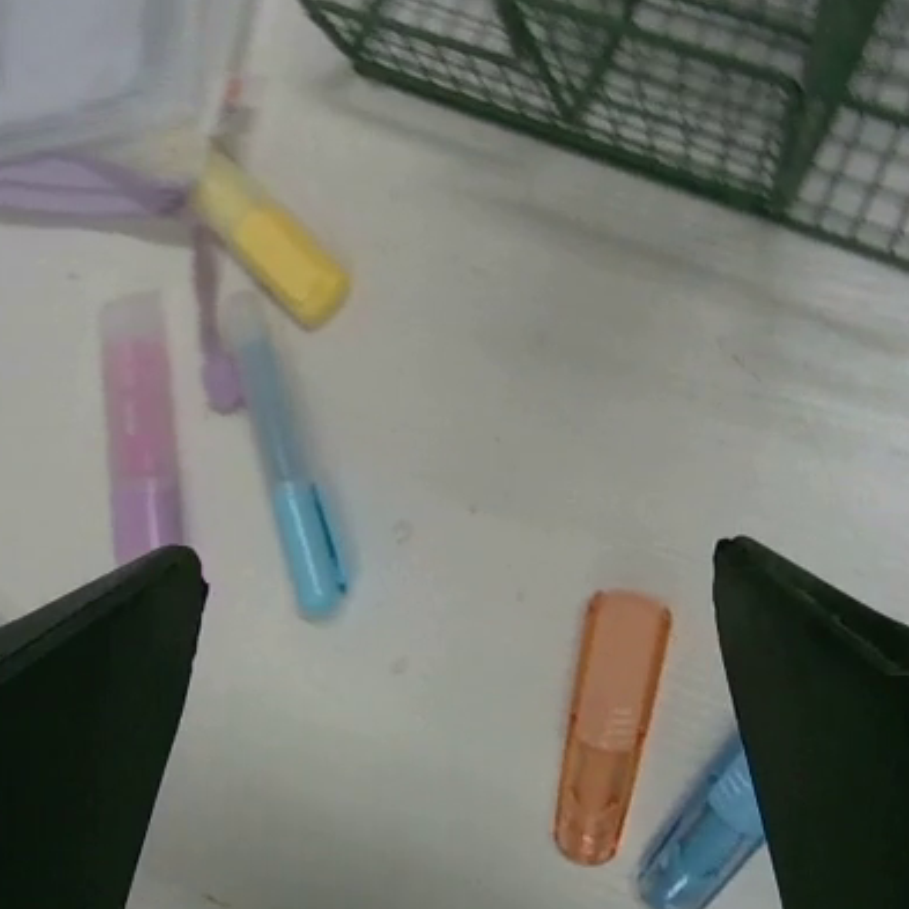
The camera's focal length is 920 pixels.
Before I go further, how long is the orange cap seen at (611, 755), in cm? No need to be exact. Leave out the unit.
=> 9
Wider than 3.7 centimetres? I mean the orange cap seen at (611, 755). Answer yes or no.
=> No.
